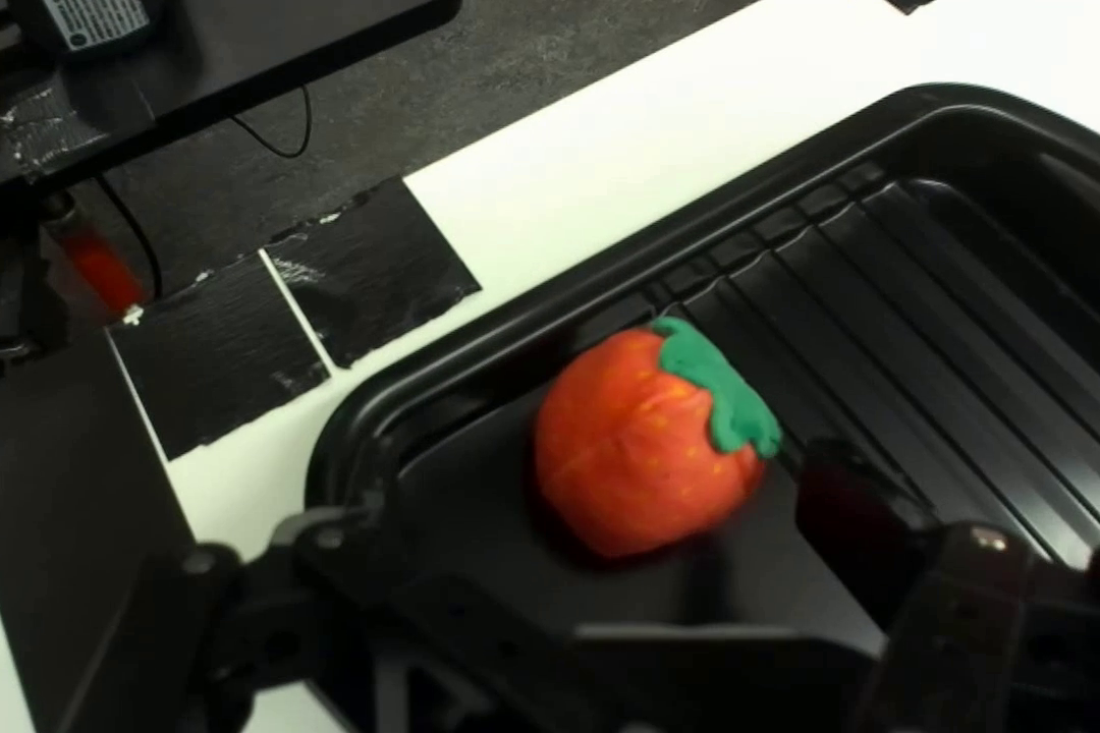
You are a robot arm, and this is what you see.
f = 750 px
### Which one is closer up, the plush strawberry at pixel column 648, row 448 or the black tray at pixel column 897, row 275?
the plush strawberry

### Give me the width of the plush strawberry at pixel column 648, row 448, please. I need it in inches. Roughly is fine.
2 in

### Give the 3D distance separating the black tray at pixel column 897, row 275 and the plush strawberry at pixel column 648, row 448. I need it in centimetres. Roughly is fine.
12 cm

